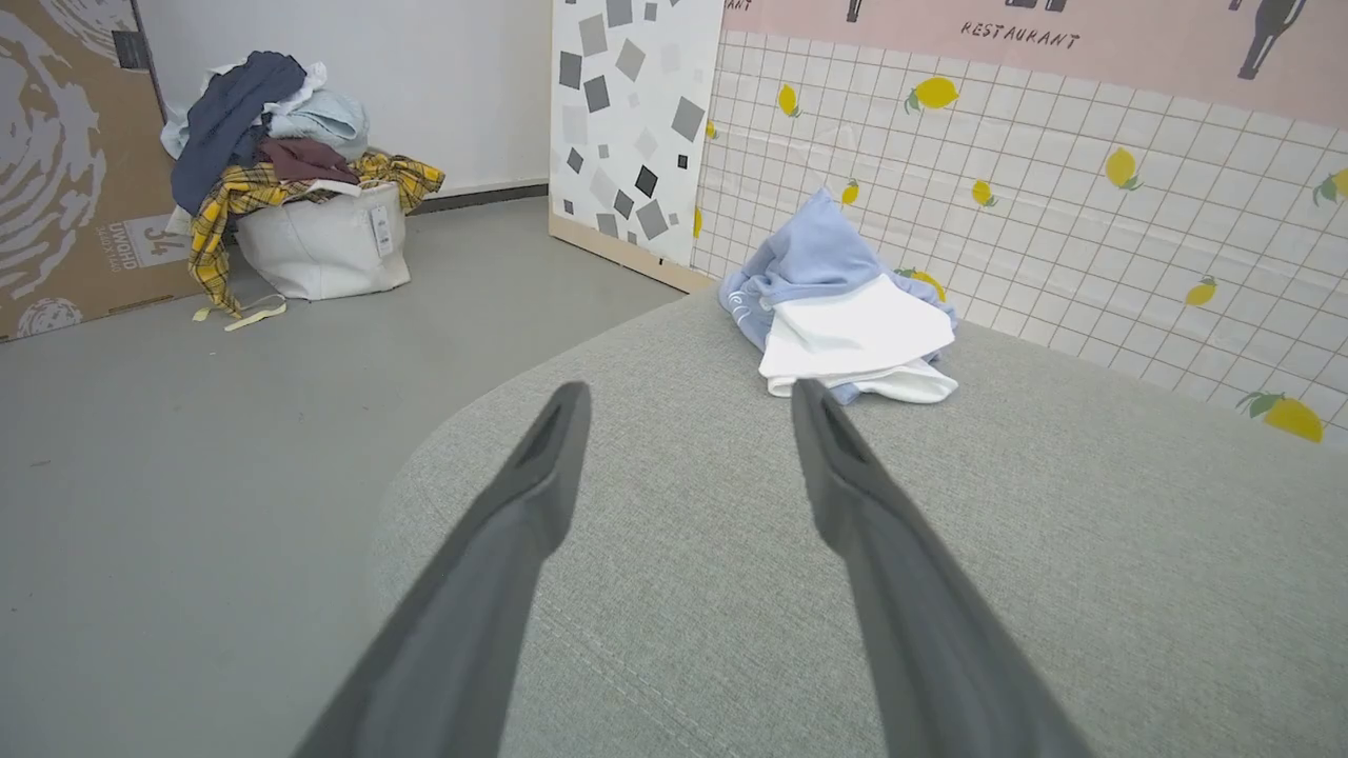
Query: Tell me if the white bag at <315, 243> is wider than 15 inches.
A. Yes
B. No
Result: B
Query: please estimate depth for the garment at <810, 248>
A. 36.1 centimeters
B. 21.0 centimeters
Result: A
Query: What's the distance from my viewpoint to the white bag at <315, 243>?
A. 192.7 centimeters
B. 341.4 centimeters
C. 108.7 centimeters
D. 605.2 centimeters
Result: C
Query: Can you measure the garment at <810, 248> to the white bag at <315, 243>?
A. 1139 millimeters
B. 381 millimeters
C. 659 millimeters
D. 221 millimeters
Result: A
